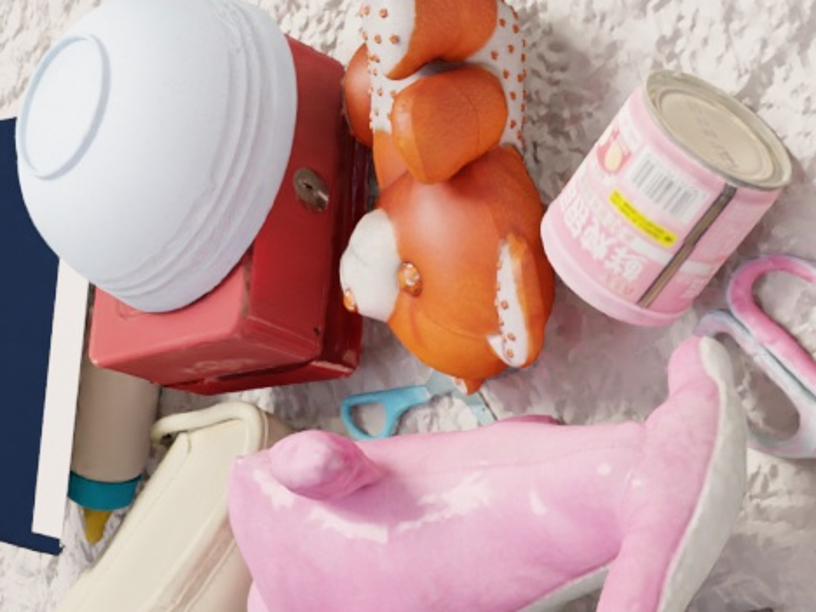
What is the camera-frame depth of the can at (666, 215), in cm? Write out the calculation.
Opposite edges: (738, 101), (587, 303)
True span across the line of sight ≈ 9.6 cm
Apparent span = √((738 − 587)² + (303 − 101)²) = 252 px
Focal length ≈ 1600 px
Distance = focal length × true span / apparent span = 1600 × 9.6 / 252 = 61.0 cm
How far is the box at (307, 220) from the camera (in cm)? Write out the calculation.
Opposite edges: (337, 60), (104, 368)
True span across the line of sight ≈ 18.9 cm
Apparent span = √((337 − 104)² + (368 − 60)²) = 386 px
Distance = focal length × true span / apparent span = 1600 × 18.9 / 386 = 78.3 cm
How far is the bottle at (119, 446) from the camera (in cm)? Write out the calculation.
Opposite edges: (89, 318), (95, 545)
True span across the line of sight ≈ 13.2 cm
Apparent span = √((95 − 89)² + (545 − 318)²) = 227 px
Distance = focal length × true span / apparent span = 1600 × 13.2 / 227 = 93.0 cm
